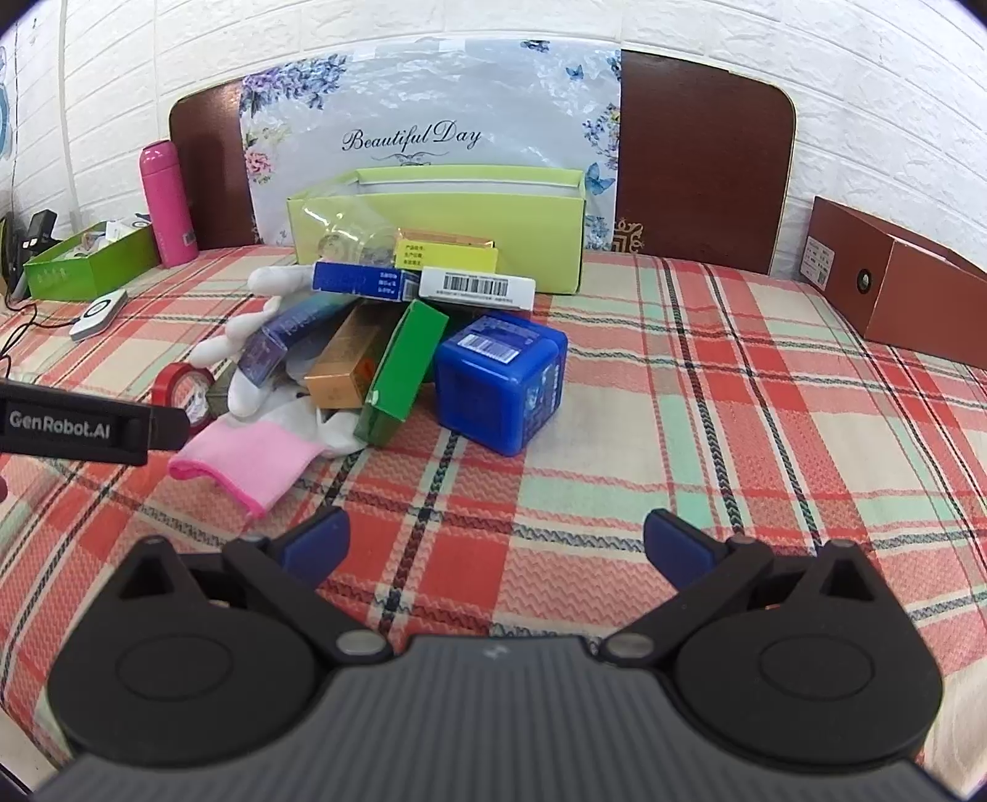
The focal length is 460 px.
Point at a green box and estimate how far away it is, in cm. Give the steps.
Pixel: (416, 338)
Opposite edges: (379, 365), (421, 383)
Span in pixels = √((421 − 379)² + (383 − 365)²) = 46 px
True span ≈ 2.1 cm
Depth = focal length × true span / span in pixels = 460 × 2.1 / 46 = 21.0 cm
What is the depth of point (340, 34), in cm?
40.7
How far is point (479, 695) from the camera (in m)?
0.047
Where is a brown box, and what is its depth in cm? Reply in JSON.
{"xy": [340, 377], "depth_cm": 23.3}
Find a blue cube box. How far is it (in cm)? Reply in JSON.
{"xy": [498, 371], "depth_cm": 21.6}
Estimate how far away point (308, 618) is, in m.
0.061
